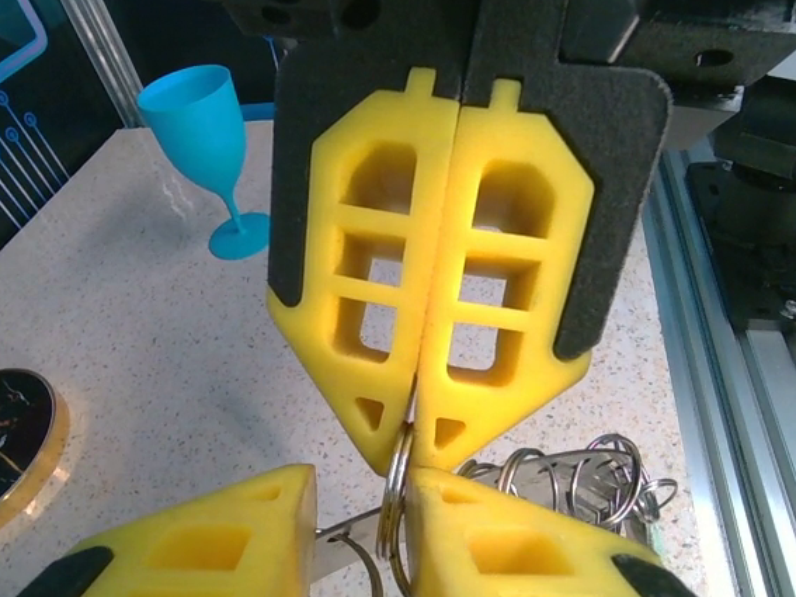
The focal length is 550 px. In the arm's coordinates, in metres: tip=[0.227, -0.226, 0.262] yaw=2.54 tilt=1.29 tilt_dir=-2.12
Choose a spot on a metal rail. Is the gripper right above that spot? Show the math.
Metal rail: pixel (732, 381)
Going straight down, the gripper lands: below the image
Gap right in the image ≈ 0.204 m
Gap up in the image ≈ 0.181 m
Image right, in the arm's axes = (cos(yaw), sin(yaw)) = (cos(2.54), sin(2.54)) = (-0.824, 0.566)
Image up, in the arm's axes = (-sin(yaw), cos(yaw)) = (-0.566, -0.824)
Move = gap right * image right + gap up * image up = 0.204 * (-0.824, 0.566) + 0.181 * (-0.566, -0.824) = (-0.271, -0.034) m
New position = tip + move = (0.227, -0.226) + (-0.271, -0.034) = (-0.044, -0.260) m
Length of the move = sqrt((-0.271)^2 + (-0.034)^2) = 0.273 m
Lined up (within 0.02 m)? 0.273 >= 0.02, so no
